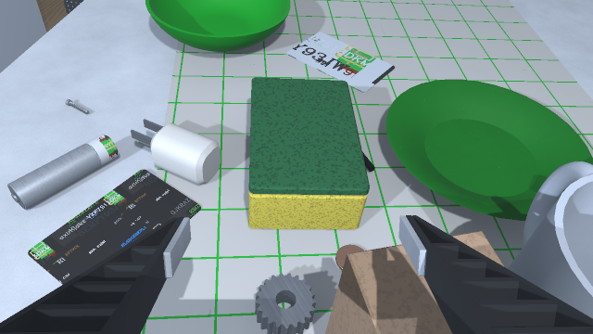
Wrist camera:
<question>What depth would a depth sensor at the camera report for the charger located at <182, 151>?
A) 297 mm
B) 725 mm
C) 464 mm</question>
<answer>A</answer>
<question>Report the depth value at the card located at <111, 224>.
A) 607 mm
B) 285 mm</question>
<answer>B</answer>
<question>Distance of the sponge located at <305, 156> from camera < 140 mm?
A) No
B) Yes</question>
<answer>A</answer>
<question>camera to the spot at pixel <572, 147> distance pls
A) 547 mm
B) 347 mm</question>
<answer>B</answer>
<question>I need to know which of the spot at pixel <65, 205> and the gear located at <288, 295> is farther from the camera.
A) the spot at pixel <65, 205>
B) the gear located at <288, 295></question>
<answer>A</answer>
<question>Please report the distance between the lens and the battery located at <62, 171>.
A) 61 mm
B) 134 mm
C) 294 mm
D) 28 mm</question>
<answer>C</answer>
